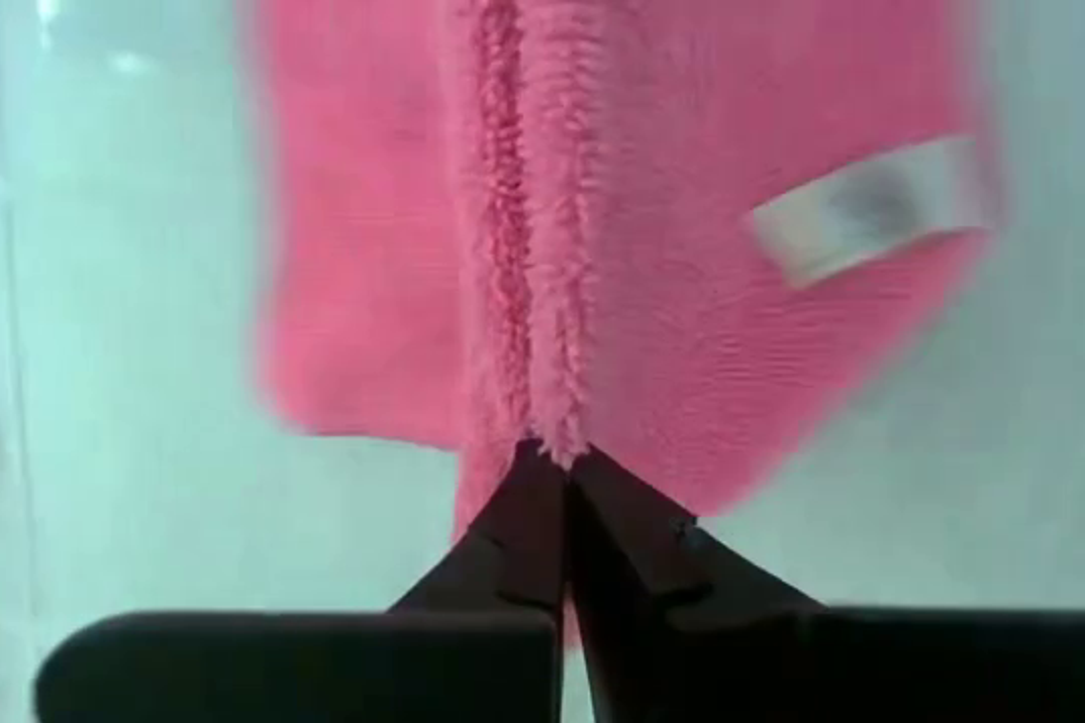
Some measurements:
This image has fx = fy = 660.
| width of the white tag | 2.1 cm |
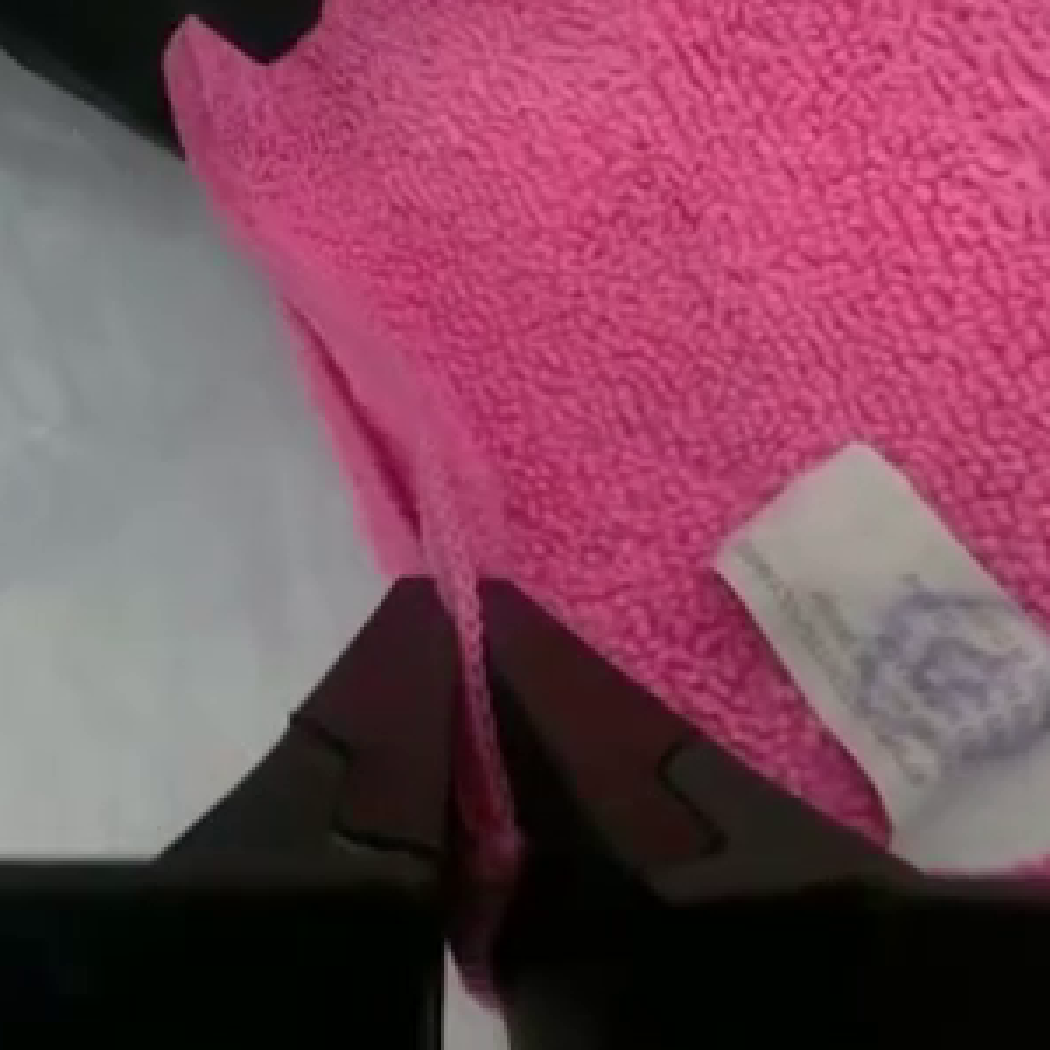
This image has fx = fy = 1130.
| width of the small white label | 2.3 cm |
